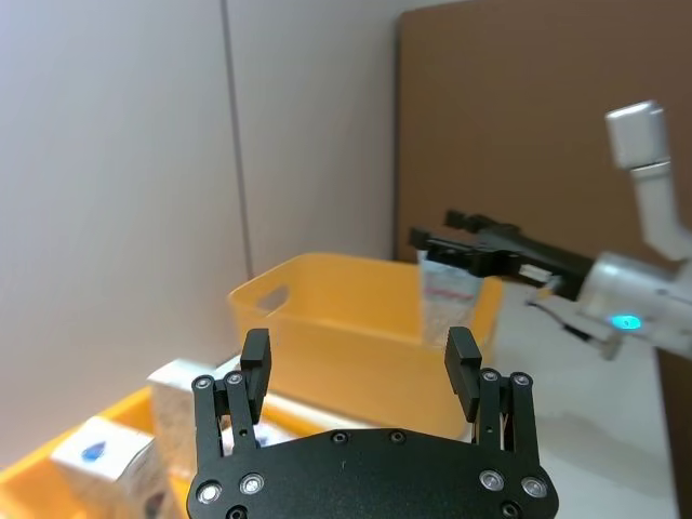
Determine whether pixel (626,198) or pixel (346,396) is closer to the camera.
Pixel (346,396).

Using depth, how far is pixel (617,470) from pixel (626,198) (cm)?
About 46.3cm.

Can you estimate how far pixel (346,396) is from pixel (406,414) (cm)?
About 6.6cm.

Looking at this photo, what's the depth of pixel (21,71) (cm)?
About 33.7cm.

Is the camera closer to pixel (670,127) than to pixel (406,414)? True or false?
False.

